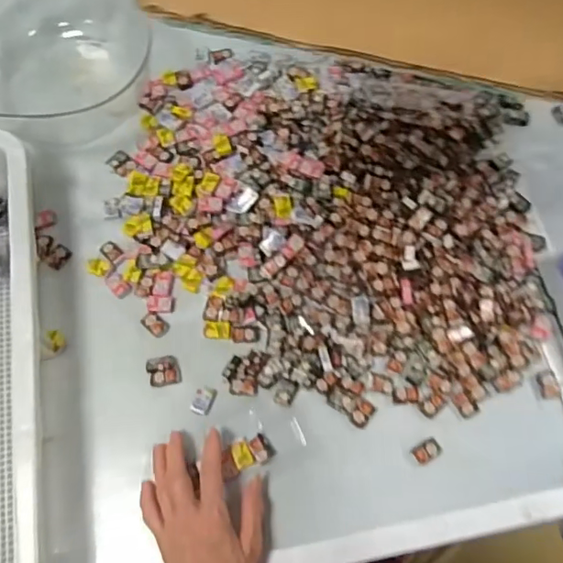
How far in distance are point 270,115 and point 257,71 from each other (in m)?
0.08

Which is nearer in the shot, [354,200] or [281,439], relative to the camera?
[281,439]

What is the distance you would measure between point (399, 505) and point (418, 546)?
3.6 centimetres

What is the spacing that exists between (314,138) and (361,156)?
60 mm

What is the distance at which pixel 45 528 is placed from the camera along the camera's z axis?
0.47 meters

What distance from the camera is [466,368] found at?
0.52 meters

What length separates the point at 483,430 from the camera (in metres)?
0.50

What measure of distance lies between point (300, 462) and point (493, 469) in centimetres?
18.3

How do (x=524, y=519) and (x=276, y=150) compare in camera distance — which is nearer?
(x=524, y=519)

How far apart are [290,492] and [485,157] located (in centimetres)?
43.2

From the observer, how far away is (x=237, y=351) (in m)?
0.53

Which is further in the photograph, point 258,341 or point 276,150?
point 276,150

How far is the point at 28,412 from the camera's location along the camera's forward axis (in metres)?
0.46

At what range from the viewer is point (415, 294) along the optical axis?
534 millimetres

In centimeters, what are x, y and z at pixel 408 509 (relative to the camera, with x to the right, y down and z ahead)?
(11.5, 20.7, 47.4)

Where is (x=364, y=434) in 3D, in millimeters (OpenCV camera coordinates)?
(80, 147, 502)

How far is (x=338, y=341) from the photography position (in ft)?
1.70

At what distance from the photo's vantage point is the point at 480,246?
0.55 meters

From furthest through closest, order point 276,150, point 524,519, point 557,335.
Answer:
point 276,150, point 557,335, point 524,519

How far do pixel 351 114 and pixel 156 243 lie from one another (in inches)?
10.53

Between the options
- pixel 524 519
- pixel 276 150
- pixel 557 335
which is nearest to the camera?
pixel 524 519

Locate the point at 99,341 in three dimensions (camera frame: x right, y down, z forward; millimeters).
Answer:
(-188, 62, 543)

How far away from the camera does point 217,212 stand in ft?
1.93
